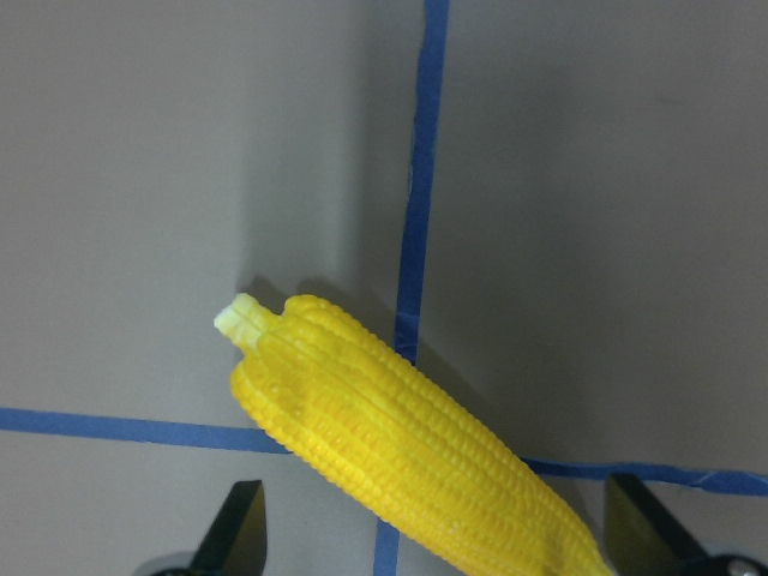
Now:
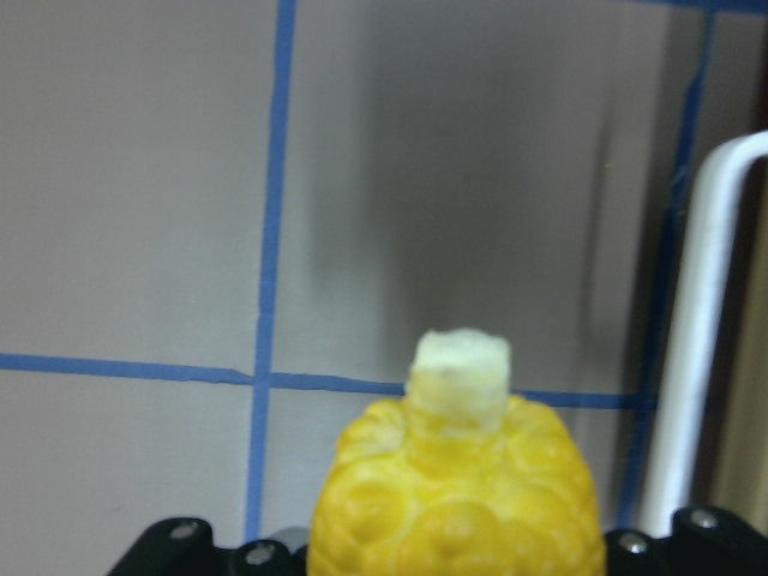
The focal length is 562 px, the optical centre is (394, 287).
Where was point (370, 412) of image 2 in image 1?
moved
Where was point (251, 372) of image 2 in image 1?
hidden
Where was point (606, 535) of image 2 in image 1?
on the gripper
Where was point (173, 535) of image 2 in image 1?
on the gripper
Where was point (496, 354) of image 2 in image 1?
moved
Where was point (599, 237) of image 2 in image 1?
out of view
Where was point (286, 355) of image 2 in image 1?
hidden
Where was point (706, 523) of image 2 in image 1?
on the gripper
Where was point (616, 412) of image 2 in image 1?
out of view
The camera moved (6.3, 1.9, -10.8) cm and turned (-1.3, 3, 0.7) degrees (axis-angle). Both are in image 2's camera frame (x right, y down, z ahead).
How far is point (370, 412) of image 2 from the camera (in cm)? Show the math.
In image 1: it moved, so can't triangulate
Depth ~ 13.2 cm
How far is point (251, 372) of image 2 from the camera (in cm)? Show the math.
In image 1: hidden, so can't triangulate
Depth ~ 35.6 cm
